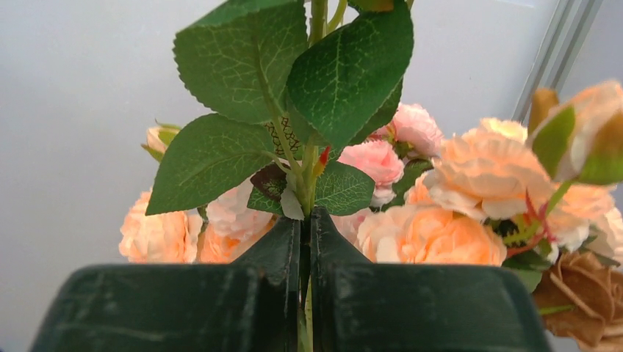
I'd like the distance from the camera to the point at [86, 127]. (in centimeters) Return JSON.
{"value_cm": 36.6}
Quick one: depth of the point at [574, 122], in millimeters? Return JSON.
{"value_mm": 104}
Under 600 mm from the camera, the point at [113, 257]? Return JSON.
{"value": true}
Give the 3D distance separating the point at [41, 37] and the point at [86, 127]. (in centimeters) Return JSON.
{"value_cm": 9.8}
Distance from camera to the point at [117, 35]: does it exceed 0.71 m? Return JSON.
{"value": false}
